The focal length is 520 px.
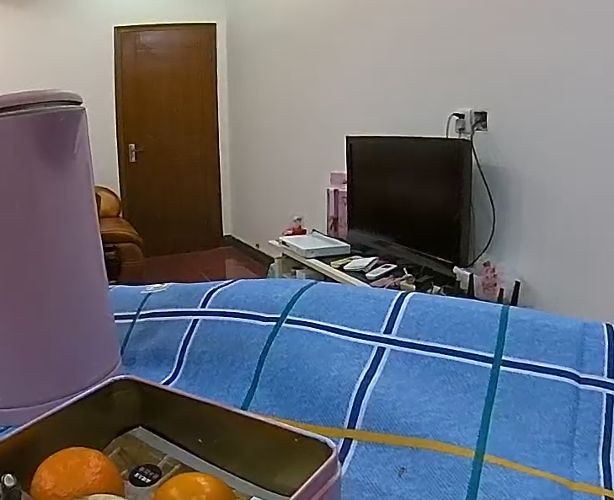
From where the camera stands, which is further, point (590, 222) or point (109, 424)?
point (590, 222)

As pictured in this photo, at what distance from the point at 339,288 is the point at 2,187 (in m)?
0.255

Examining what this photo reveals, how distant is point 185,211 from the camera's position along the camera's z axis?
440.4cm

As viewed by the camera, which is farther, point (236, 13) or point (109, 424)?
point (236, 13)

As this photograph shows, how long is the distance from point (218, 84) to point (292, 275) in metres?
2.538

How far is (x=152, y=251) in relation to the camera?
170.90 inches

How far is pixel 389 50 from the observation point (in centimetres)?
218.3

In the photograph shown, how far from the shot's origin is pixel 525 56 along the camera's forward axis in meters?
1.505

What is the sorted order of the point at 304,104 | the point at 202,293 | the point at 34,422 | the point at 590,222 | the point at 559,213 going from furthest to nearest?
1. the point at 304,104
2. the point at 559,213
3. the point at 590,222
4. the point at 202,293
5. the point at 34,422

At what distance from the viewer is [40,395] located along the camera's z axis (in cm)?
31.8

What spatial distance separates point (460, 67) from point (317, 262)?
0.980 metres

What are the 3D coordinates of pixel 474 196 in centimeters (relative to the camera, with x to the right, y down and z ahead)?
(59.3, -21.1, 178.8)

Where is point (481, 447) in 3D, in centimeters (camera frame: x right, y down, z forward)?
(9.7, 10.4, 25.7)

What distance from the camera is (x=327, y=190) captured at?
2628 millimetres

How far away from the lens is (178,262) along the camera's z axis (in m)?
4.048

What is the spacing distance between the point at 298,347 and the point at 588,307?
1308 millimetres

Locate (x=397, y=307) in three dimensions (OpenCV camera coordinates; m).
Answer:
(0.065, 0.040, 0.367)

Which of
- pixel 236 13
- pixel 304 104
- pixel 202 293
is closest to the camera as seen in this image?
pixel 202 293

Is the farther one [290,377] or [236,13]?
[236,13]

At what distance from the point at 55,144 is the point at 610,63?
1439 mm

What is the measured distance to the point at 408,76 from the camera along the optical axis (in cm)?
209.4

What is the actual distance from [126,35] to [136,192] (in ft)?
4.549

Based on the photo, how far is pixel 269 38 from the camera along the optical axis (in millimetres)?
3388
